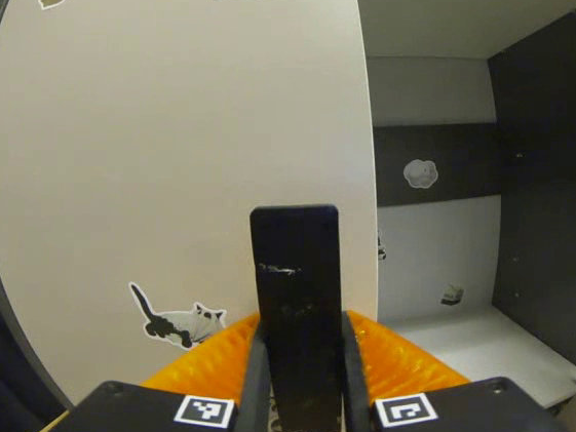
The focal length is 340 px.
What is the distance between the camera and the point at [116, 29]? 12.7 cm
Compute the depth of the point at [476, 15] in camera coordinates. 23.3 cm
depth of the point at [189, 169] 13.9 cm
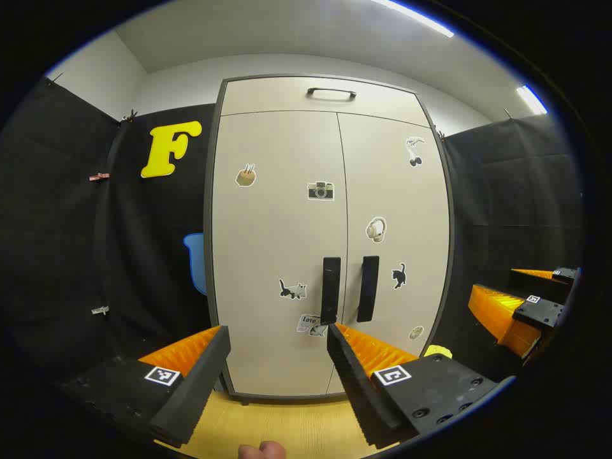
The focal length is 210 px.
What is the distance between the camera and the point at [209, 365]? 8.4 cm
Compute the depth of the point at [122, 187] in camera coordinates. 63.4 cm
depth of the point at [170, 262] 70.2 cm
